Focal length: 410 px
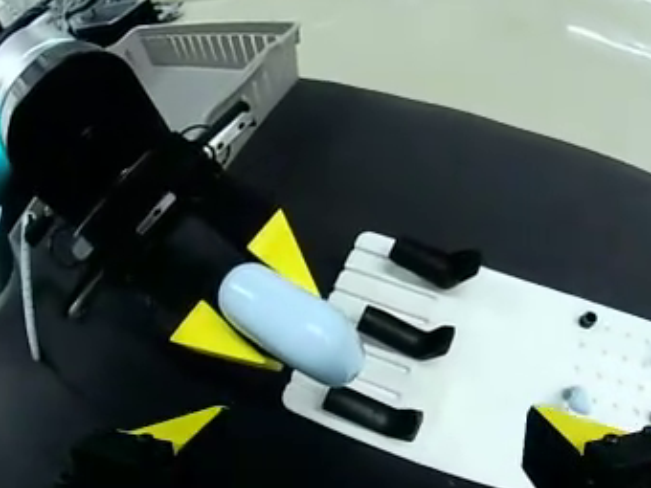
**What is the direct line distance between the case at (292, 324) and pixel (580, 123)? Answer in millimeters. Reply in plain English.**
It comes to 1710 mm.

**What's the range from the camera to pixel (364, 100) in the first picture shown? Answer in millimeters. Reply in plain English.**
445 mm, roughly.

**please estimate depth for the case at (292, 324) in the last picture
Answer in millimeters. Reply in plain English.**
123 mm, roughly.

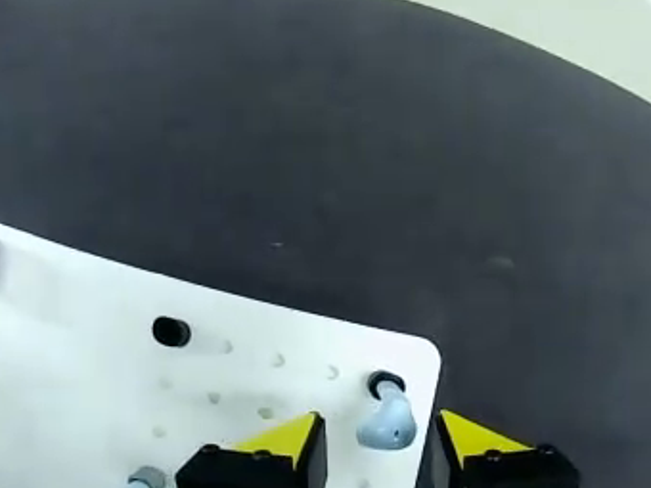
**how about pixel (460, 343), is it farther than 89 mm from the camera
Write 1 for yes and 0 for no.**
1

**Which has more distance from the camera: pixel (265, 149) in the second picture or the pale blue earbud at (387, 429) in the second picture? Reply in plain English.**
Pixel (265, 149) in the second picture lies farther out.

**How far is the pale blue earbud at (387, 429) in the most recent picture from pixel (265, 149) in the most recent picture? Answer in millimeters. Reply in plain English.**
I get 123 mm.

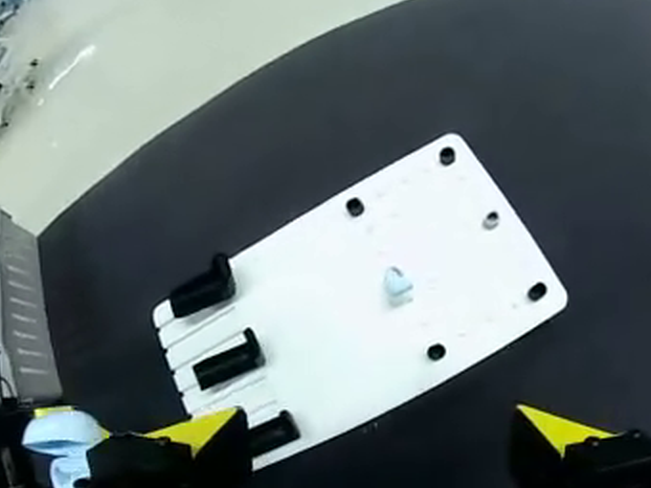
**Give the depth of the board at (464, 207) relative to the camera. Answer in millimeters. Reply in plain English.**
I'd estimate 281 mm.

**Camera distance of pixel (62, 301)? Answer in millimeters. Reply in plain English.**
About 390 mm.

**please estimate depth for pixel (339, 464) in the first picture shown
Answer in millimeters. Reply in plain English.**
254 mm from the camera.

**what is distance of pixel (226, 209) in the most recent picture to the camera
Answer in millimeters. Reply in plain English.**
Close to 348 mm.

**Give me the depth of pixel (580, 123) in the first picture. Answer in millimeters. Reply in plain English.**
It's 1372 mm away.

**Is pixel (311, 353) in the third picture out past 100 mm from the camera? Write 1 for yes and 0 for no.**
1

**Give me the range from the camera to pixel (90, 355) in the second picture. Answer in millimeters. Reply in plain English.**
Depth: 142 mm.

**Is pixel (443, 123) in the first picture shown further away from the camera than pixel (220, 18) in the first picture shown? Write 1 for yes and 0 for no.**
0

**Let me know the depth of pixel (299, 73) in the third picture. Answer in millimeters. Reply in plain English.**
I'd estimate 374 mm.

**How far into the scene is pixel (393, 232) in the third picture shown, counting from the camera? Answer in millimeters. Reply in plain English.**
It's about 291 mm away.

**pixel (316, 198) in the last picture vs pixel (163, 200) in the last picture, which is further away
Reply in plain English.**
That's pixel (163, 200) in the last picture.

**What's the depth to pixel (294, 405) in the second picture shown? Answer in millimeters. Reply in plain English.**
Its depth is about 139 mm.

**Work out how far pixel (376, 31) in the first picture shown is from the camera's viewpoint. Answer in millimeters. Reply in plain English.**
Maybe 1952 mm.

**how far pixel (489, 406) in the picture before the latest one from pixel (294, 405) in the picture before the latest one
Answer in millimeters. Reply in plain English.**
Just about 78 mm.

